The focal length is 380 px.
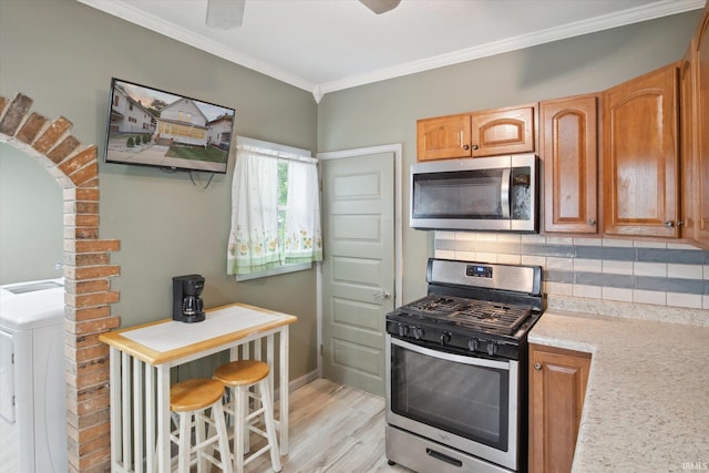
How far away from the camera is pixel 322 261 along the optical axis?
347 cm

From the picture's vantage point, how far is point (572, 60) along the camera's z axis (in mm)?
2344

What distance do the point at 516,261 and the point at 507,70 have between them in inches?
50.1

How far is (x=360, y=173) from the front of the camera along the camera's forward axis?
3205 mm

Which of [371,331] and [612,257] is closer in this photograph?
[612,257]

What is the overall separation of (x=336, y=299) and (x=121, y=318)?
171 cm

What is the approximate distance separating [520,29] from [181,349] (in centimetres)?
263

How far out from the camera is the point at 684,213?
1683mm

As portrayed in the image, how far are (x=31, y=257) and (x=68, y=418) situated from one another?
6.61 ft

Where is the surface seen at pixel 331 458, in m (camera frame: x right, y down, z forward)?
(-0.14, 1.38, 2.39)

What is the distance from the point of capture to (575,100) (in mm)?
2029

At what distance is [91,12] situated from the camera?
1998 mm

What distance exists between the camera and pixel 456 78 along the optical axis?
2754 millimetres

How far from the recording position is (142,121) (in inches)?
81.6

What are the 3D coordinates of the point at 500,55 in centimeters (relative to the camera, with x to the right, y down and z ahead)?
(98, -121, 257)

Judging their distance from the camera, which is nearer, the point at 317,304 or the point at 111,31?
the point at 111,31

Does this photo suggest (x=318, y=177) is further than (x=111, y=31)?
Yes

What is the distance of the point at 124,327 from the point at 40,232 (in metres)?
1.98

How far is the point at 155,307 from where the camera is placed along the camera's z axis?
2303 millimetres

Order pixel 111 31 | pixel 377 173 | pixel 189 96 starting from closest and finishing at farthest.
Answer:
1. pixel 111 31
2. pixel 189 96
3. pixel 377 173

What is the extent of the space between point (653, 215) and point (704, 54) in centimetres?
73

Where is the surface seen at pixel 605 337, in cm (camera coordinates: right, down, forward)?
(119, 48, 181)

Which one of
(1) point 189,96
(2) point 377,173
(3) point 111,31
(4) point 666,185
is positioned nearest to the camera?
(4) point 666,185
